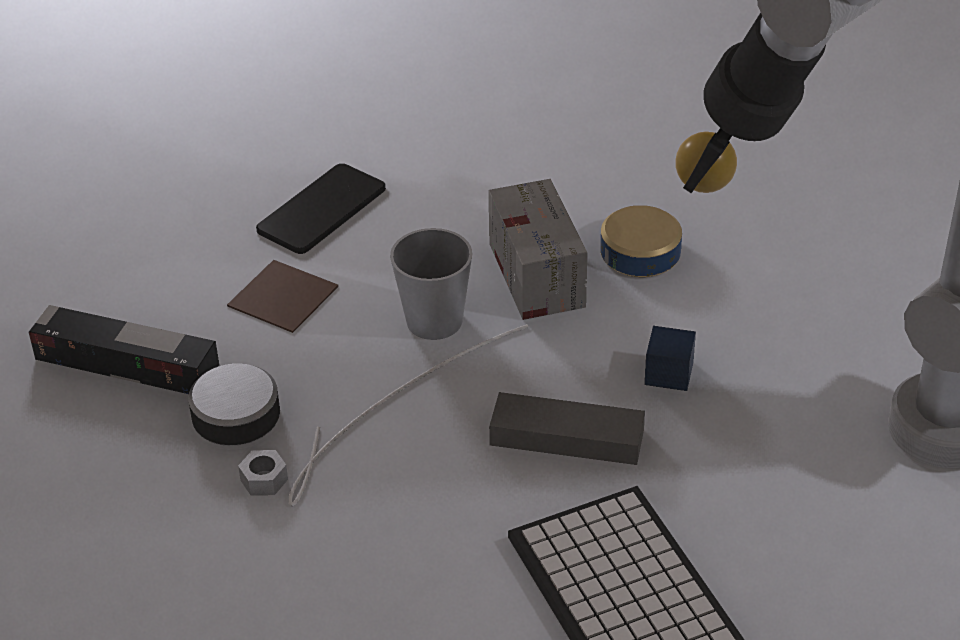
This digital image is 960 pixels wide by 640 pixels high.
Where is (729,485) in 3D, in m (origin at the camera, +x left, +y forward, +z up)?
(-0.230, 1.680, -0.153)

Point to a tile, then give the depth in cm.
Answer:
(282,296), 188.6 cm

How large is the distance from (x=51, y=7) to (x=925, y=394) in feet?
4.070

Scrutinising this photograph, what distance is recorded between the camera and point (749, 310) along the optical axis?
1860mm

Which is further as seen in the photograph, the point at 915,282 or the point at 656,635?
the point at 915,282

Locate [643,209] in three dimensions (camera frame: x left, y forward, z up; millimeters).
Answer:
(-173, 1930, 117)

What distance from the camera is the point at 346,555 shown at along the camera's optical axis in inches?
64.02

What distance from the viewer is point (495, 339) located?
1.832 metres

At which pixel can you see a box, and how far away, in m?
(537, 249), 1.822 m

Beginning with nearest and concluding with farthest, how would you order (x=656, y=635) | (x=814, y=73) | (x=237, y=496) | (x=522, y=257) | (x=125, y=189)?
(x=656, y=635)
(x=237, y=496)
(x=522, y=257)
(x=125, y=189)
(x=814, y=73)

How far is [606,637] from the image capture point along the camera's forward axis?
60.27 inches

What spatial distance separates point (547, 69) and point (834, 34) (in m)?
0.360

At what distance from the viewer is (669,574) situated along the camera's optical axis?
1581 millimetres

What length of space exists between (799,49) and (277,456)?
23.58 inches

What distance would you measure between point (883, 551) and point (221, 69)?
1.027m

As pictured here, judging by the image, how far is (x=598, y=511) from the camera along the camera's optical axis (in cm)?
163.7

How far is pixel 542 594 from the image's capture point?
158.6cm

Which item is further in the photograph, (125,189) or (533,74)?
(533,74)

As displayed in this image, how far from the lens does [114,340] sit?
5.861 feet
